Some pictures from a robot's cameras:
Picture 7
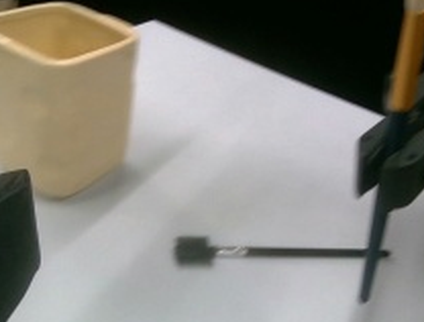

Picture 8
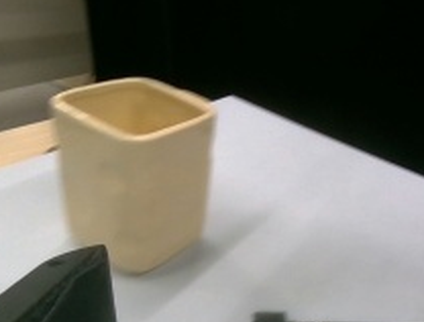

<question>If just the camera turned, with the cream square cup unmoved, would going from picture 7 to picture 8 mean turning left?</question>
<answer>Yes</answer>
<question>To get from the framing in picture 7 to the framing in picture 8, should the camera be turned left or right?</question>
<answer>Left</answer>
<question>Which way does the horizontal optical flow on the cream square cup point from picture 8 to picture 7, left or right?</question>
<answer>Left</answer>
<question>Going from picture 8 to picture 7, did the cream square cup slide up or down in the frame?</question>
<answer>Up</answer>
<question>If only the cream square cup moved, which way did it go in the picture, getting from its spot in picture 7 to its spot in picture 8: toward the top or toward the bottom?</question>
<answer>Toward the bottom</answer>
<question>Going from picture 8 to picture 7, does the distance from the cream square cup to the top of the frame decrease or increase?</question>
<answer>Decrease</answer>
